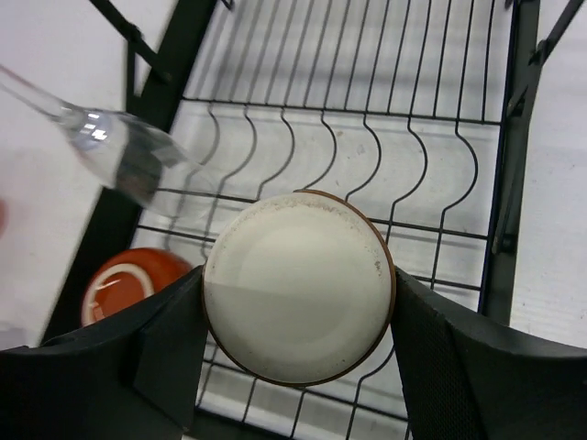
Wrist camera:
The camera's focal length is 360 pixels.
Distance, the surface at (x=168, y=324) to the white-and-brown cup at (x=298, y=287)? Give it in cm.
approximately 4.2 centimetres
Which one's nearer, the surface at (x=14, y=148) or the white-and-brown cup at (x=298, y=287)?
the white-and-brown cup at (x=298, y=287)
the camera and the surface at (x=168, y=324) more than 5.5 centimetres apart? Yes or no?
yes
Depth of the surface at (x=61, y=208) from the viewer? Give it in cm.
approximately 36.6 centimetres
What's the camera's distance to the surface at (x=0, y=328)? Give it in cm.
approximately 34.2 centimetres
